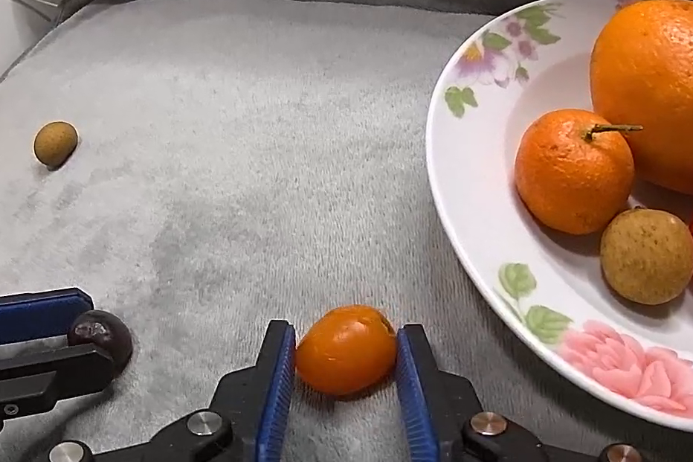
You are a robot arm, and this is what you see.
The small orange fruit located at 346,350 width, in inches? 1.1 inches
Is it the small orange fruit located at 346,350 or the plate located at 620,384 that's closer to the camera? the plate
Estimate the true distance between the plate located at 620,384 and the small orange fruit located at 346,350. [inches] 2.7 inches
